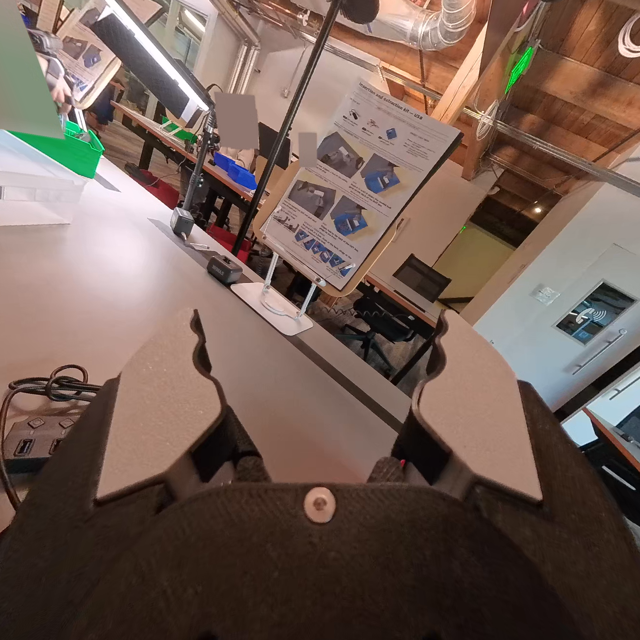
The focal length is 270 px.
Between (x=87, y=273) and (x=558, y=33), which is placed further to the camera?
(x=558, y=33)

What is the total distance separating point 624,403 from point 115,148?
7.840 metres

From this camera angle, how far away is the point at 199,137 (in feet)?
8.492

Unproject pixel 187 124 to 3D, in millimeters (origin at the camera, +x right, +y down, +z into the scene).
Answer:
(-407, -599, 823)

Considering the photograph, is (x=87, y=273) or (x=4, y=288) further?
(x=87, y=273)

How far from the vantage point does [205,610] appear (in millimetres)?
38

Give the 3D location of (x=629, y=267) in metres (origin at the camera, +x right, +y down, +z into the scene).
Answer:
(4.002, -0.678, 3.468)

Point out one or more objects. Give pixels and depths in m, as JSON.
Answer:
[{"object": "hub", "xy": [31, 440], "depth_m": 0.245}, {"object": "grey table", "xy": [104, 277], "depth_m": 0.503}]

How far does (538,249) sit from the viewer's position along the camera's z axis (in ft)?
13.219

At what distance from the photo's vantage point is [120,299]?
47.7 centimetres

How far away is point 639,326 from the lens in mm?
3534

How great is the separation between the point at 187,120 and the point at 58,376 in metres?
0.843

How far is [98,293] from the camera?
46.3cm

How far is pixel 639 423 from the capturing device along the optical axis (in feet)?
6.681

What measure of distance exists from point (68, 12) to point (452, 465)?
431.1 centimetres

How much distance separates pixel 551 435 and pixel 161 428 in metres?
0.097

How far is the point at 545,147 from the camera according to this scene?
11.045ft

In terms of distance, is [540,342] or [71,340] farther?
[540,342]
